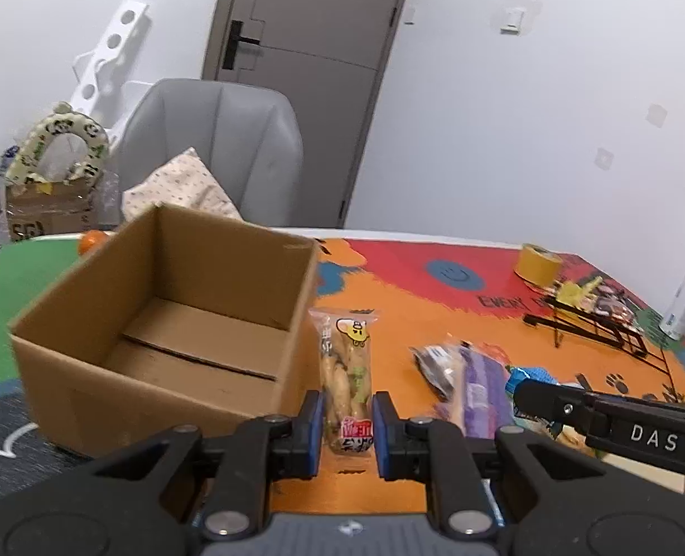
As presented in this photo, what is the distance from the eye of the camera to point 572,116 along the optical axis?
98.4 centimetres

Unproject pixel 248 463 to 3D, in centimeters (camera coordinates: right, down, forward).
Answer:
(-2.0, 3.8, 7.8)

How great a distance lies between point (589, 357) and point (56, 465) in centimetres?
60.0

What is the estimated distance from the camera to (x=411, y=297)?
517mm

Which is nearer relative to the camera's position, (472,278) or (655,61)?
(472,278)

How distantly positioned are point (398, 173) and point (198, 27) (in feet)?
3.70

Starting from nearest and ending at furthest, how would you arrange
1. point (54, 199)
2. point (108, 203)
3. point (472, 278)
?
point (472, 278) < point (54, 199) < point (108, 203)

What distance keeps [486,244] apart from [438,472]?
2.484 ft

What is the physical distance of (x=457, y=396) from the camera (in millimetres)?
296

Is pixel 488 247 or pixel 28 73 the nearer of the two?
pixel 488 247

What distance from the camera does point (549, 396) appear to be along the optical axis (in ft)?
0.53

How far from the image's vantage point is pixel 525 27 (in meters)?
1.10

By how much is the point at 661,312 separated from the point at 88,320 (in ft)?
3.43

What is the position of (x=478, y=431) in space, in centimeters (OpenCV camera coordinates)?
(9.2, 10.3, 25.8)

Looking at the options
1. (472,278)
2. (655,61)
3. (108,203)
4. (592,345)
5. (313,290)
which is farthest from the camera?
(108,203)

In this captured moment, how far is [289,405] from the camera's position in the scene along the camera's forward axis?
218 millimetres

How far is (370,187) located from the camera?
6.707ft

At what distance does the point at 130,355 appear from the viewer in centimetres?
30.2

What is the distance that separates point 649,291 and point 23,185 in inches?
79.91

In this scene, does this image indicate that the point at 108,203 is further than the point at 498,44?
Yes

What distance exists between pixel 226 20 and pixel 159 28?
0.973ft

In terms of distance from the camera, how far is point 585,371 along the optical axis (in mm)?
457

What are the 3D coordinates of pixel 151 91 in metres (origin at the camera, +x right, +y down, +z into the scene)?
(-0.486, -0.481, 0.907)
